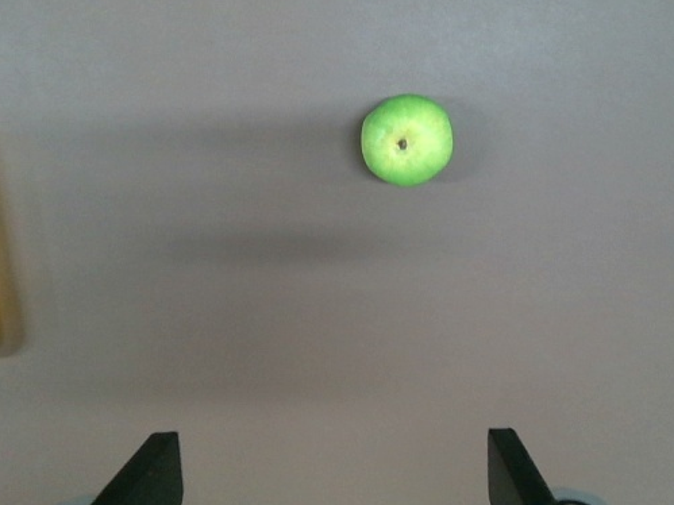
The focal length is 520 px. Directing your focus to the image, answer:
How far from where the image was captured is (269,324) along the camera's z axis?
55.6cm

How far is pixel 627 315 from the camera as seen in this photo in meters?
0.515

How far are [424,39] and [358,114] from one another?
3.41 inches

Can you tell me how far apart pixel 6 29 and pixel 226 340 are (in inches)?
14.01

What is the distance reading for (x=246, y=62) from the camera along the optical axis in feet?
1.552

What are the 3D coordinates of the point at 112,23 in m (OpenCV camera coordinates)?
(-0.199, -0.204, 0.473)

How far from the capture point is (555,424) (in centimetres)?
56.4

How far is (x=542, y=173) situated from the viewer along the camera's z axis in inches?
18.83

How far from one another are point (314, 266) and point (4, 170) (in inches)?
12.46

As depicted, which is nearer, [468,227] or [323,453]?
[468,227]

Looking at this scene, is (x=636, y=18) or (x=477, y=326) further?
(x=477, y=326)

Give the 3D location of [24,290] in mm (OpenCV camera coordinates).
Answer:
(-329, 40, 570)

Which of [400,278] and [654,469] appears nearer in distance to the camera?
[400,278]

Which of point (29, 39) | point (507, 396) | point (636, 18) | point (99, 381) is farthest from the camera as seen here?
point (99, 381)

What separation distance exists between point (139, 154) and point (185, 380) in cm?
24.8

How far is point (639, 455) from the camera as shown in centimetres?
56.7

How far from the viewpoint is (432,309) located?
0.533 m

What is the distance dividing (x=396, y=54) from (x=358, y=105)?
0.056m

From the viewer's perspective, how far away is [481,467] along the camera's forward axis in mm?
591

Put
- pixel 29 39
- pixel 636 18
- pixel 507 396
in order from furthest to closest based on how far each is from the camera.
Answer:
pixel 507 396 → pixel 29 39 → pixel 636 18

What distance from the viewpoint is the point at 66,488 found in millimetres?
654

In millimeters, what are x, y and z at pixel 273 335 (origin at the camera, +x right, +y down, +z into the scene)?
(-66, 88, 560)

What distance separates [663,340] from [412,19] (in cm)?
40.9
